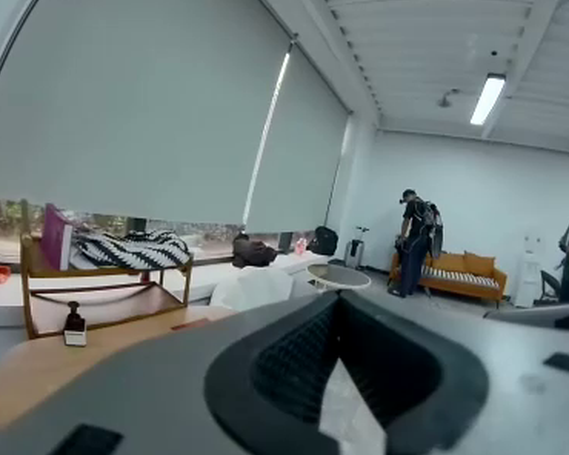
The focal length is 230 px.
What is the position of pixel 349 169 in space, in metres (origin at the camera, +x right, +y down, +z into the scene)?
(0.976, -0.860, 3.300)

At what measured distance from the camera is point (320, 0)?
1449 mm

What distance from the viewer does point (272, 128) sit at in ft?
6.51

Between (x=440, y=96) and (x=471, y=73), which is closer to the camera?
(x=471, y=73)

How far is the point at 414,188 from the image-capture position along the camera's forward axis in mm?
3601

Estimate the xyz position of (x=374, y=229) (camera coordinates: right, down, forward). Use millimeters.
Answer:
(1608, 76, 3980)

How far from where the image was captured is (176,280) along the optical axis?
1.50 m

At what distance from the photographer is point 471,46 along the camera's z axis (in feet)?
4.46

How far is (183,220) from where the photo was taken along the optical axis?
153.6 cm

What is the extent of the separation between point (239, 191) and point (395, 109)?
3172 millimetres

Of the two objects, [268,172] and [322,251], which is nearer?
[268,172]

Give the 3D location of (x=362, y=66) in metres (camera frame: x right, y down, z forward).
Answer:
(0.958, -2.090, 2.426)

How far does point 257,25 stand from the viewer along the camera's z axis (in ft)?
4.74

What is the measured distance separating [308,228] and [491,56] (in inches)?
117.15

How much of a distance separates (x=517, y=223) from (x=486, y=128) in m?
1.69

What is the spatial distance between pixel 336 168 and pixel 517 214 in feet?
10.41

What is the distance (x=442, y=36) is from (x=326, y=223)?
2855 mm

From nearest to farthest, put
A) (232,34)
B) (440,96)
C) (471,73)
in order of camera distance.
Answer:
(232,34), (471,73), (440,96)

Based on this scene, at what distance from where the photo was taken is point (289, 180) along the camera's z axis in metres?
2.42

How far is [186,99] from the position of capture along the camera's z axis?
50.28 inches

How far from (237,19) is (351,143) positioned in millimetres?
2460

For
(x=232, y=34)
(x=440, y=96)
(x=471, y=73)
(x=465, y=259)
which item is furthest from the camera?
(x=465, y=259)

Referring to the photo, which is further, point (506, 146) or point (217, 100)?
point (506, 146)
